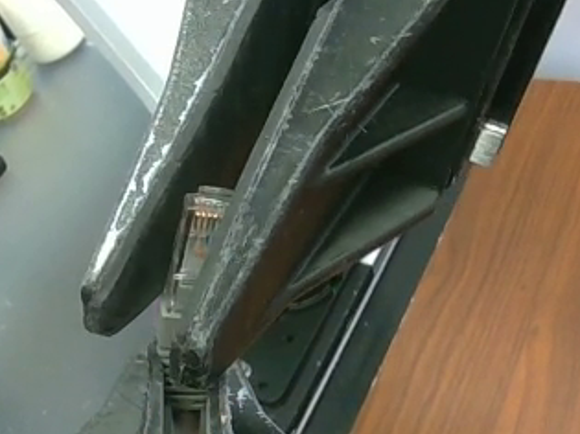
1. Is the spot at (208,59) nearer the camera than the spot at (520,168) is?
A. No B. Yes
B. Yes
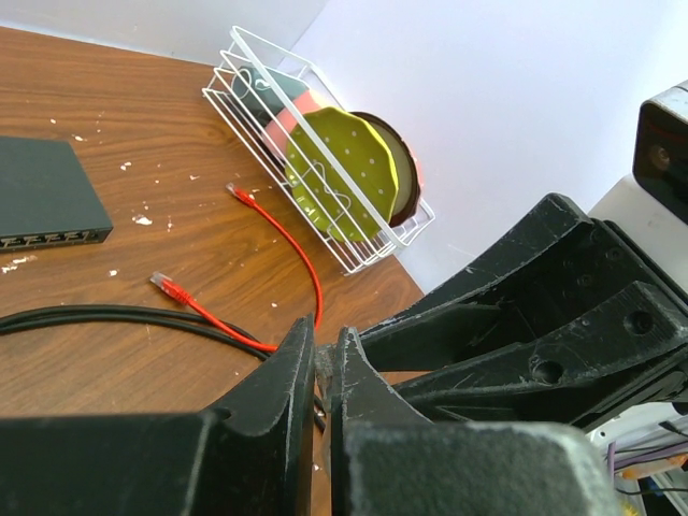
2. Is the spot at (649,309) nearer the camera than the spot at (63,32) is?
A. No B. Yes
B. Yes
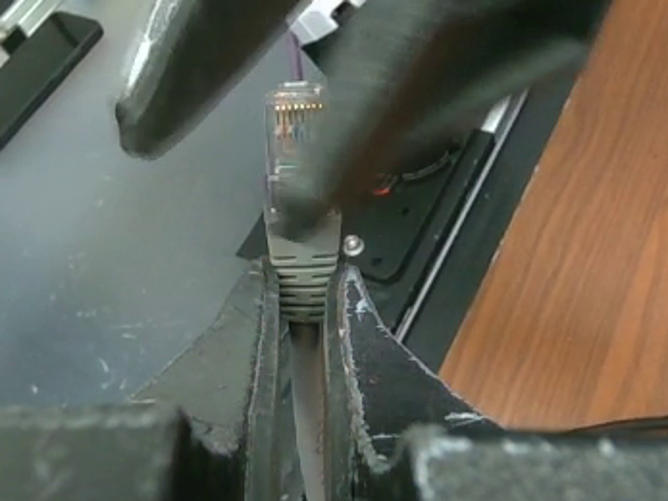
3. Is the spot at (524,155) nearer the camera than the spot at (187,101) is?
A. No B. Yes
A. No
